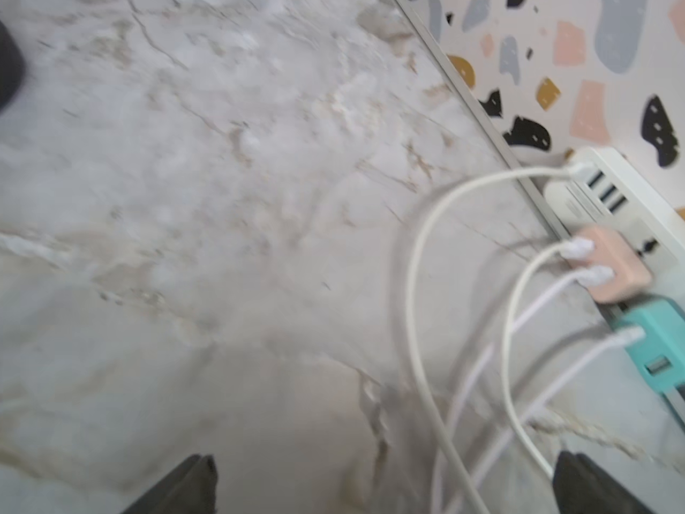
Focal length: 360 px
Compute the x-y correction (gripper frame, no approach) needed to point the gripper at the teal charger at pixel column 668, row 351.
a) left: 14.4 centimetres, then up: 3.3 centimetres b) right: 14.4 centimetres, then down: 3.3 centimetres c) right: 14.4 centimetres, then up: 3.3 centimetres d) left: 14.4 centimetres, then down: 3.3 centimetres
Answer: b
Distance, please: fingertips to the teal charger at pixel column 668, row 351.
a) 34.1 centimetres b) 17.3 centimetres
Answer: b
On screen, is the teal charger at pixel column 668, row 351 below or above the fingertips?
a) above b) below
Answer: a
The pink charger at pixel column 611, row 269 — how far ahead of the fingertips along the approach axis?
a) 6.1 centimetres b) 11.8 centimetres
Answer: b
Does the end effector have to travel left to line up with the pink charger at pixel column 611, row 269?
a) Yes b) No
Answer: b
